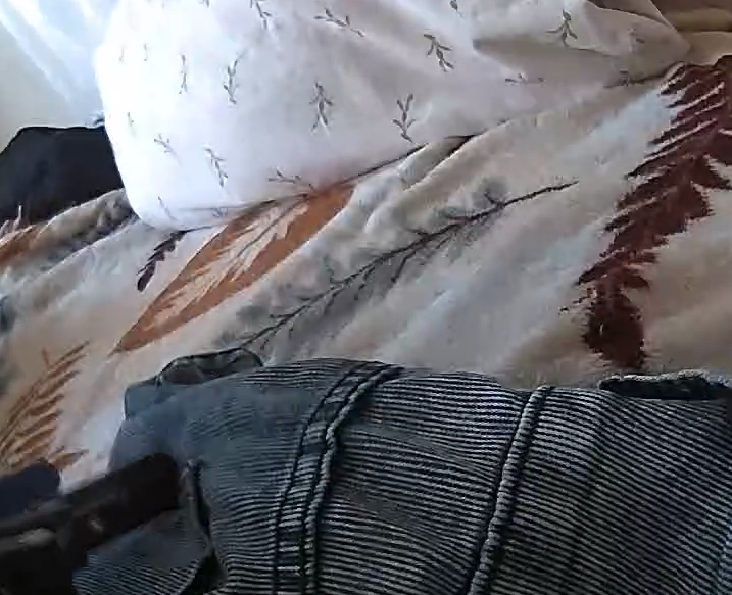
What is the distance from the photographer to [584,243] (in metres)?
0.214

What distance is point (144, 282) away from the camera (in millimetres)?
445

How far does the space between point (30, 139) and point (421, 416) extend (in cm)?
80.6

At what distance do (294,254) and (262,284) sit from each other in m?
0.022

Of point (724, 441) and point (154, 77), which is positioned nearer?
point (724, 441)

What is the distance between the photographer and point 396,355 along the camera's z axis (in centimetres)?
22.0

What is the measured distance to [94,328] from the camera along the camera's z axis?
0.437 m

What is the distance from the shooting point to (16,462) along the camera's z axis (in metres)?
0.358

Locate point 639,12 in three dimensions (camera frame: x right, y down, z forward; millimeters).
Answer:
(132, -158, 285)

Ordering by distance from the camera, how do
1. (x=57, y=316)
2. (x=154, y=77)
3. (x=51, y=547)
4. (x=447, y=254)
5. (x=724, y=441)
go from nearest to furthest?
(x=724, y=441), (x=51, y=547), (x=447, y=254), (x=154, y=77), (x=57, y=316)

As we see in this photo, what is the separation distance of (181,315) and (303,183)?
4.08 inches

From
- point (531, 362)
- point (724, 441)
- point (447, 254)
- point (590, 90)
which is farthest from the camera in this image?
point (590, 90)

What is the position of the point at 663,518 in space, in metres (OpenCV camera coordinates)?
(0.050, 0.036, 0.092)

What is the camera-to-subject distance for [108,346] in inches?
15.56

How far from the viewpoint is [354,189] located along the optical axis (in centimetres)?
35.0

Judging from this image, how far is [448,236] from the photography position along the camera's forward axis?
0.265 meters

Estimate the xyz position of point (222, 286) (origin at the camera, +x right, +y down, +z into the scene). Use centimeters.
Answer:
(-8.2, -0.9, 35.7)

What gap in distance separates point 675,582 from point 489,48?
26.5cm

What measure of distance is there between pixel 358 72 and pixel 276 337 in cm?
15.2

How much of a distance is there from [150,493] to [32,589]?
0.135 feet

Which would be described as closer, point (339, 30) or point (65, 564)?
point (65, 564)

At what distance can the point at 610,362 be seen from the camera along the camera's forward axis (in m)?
0.165

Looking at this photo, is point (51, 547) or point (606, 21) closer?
point (51, 547)
